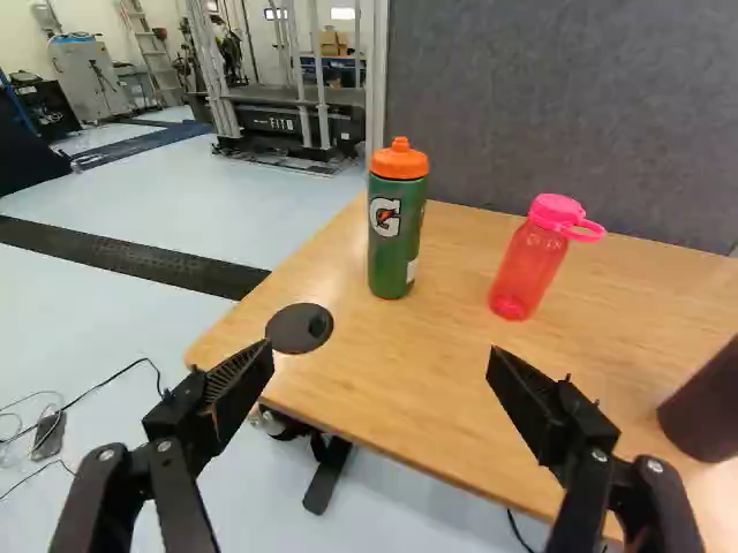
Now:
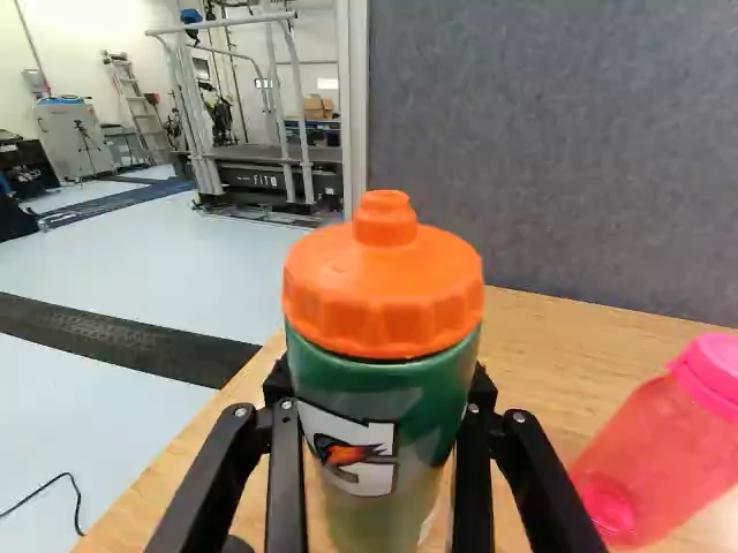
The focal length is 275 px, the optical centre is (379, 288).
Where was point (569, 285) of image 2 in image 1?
hidden
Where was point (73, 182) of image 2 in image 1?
[92, 125]
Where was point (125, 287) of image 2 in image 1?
[163, 224]
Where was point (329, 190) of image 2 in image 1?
[344, 135]
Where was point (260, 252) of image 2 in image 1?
[280, 196]
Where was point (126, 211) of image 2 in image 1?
[149, 154]
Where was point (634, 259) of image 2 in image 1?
[582, 186]
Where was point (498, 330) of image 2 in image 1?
[472, 233]
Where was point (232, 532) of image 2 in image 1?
[312, 304]
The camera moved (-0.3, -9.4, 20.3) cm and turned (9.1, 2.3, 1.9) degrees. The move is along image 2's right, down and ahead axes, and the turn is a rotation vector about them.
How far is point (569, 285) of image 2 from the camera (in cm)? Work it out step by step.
Same point in image 1: hidden, so can't triangulate
Depth by eye ≈ 50.5 cm
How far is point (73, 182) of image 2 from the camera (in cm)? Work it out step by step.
Same point in image 1: (92, 125)
Lens distortion: too large to triangulate
Depth by eye ≈ 417.9 cm
